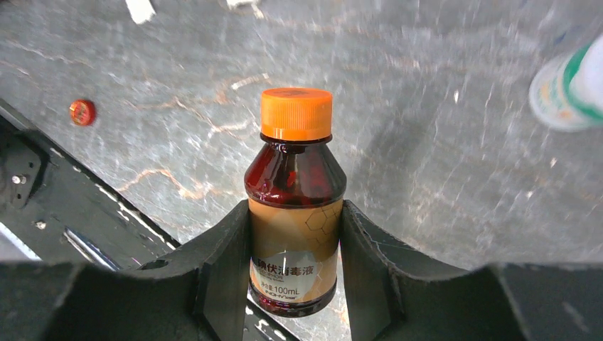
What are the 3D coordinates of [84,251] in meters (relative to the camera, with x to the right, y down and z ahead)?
(-0.221, 0.082, 0.312)

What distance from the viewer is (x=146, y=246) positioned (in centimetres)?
29.3

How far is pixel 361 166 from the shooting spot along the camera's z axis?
0.754ft

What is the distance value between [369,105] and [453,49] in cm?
6.6

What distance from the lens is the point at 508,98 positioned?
0.20 m

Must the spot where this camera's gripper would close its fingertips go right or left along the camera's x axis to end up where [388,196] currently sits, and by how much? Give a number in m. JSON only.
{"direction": "right", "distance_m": 0.067}

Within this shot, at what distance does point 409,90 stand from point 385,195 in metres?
0.08

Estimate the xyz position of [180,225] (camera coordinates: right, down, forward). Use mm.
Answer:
(-109, 49, 281)

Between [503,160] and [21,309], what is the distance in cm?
23.8

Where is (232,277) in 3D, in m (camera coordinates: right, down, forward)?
(-0.021, 0.034, 0.097)

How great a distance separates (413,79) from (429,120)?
1.20 inches

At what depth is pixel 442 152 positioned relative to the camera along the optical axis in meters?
0.21

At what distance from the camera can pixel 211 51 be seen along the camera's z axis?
25.9 cm

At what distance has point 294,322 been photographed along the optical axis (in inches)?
9.99

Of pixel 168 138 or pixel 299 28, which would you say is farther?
pixel 168 138

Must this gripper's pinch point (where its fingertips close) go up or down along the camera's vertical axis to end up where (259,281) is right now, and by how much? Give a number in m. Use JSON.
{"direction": "down", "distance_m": 0.031}

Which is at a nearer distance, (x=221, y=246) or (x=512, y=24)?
(x=221, y=246)

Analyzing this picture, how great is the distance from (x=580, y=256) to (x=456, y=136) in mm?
107

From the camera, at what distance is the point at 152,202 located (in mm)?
288

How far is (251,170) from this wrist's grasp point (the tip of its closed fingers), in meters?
0.03

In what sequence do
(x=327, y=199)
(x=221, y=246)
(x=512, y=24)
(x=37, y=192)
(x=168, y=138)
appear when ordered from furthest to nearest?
1. (x=37, y=192)
2. (x=168, y=138)
3. (x=512, y=24)
4. (x=327, y=199)
5. (x=221, y=246)

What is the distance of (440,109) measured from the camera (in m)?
0.21

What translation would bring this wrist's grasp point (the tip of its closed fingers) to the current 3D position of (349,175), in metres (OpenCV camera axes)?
(0.039, -0.013, 0.083)

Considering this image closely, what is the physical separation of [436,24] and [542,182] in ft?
0.41

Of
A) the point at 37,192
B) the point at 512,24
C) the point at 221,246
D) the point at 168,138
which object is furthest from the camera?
the point at 37,192

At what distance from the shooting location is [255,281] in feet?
0.45
